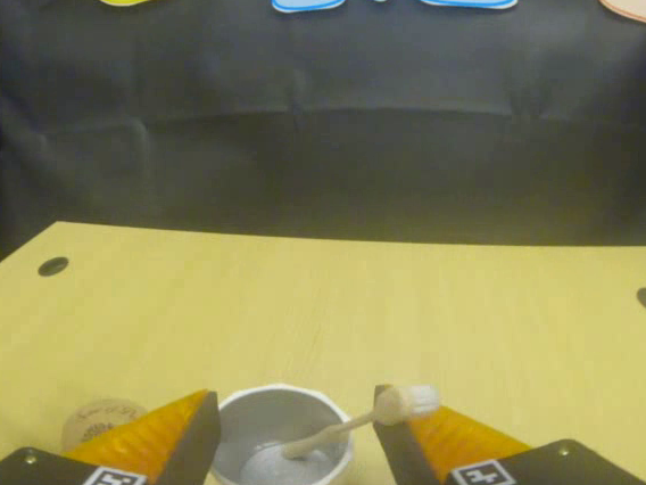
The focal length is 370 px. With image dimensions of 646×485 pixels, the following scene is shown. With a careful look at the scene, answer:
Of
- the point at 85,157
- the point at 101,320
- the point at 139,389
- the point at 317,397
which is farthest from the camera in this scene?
the point at 85,157

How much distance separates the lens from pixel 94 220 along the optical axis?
2.364 feet

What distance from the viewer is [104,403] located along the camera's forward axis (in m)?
0.249

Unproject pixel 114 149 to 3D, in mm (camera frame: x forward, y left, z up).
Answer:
(631, 420, 210)

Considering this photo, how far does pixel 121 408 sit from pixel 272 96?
51.9cm

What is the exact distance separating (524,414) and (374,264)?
10.52 inches

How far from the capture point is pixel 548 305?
34.7 cm

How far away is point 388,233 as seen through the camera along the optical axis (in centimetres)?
59.5

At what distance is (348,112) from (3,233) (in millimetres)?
907

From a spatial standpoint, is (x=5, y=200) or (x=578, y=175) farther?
(x=5, y=200)

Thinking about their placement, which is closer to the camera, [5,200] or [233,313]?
[233,313]

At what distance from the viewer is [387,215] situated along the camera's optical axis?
58.1cm

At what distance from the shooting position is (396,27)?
17.15 inches

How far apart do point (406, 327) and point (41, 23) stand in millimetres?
1005

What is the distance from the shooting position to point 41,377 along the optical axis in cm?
26.0

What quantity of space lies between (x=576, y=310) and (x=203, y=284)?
1.425ft

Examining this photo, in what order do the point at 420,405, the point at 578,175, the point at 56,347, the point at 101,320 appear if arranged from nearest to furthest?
the point at 420,405 < the point at 56,347 < the point at 101,320 < the point at 578,175

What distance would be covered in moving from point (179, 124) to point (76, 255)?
1.033 feet

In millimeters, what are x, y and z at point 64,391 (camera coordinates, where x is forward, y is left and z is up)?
(252, 237, -164)

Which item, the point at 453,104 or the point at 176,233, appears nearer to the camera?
the point at 453,104

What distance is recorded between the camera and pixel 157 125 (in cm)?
59.7

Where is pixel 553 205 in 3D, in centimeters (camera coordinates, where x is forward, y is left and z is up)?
(49.5, -36.7, 6.1)

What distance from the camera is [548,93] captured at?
41.5cm
